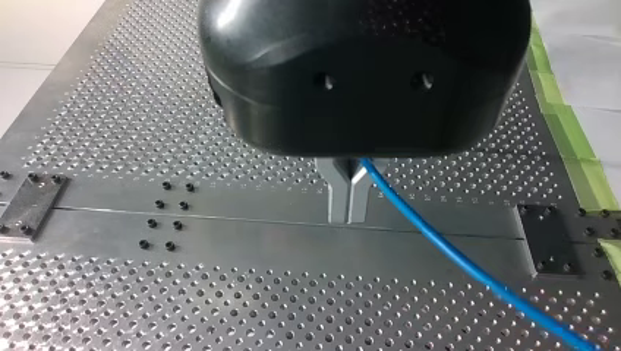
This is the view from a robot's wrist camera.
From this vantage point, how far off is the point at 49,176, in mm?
roughly 578 mm
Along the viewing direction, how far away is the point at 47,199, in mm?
roughly 553 mm
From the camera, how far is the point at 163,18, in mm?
roughly 847 mm
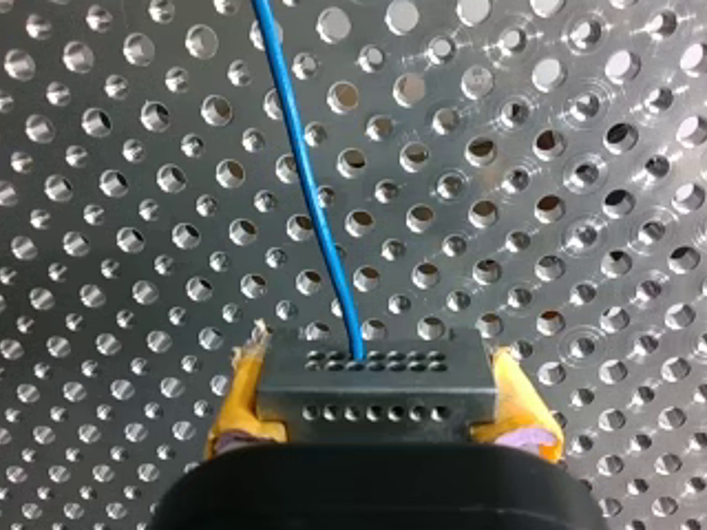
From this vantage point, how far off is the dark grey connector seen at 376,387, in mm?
roughly 112 mm
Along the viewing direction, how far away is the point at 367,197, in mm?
roughly 214 mm
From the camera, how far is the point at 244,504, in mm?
roughly 77 mm
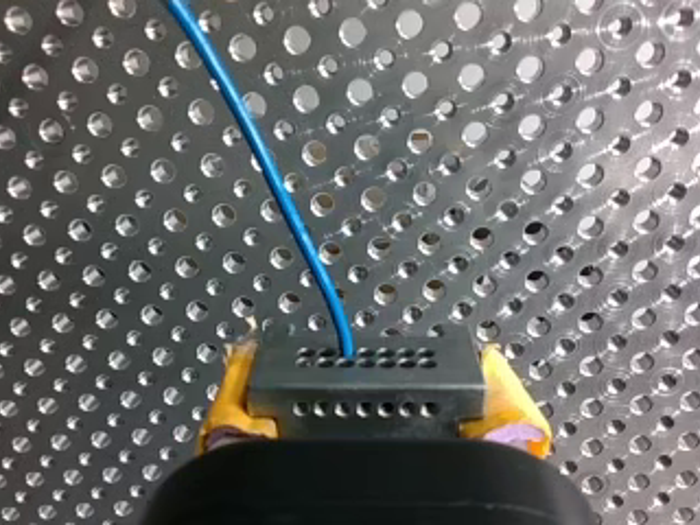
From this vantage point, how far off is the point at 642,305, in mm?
roughly 260 mm
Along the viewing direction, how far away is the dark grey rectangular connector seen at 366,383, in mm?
roughly 113 mm
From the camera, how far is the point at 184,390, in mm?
roughly 293 mm
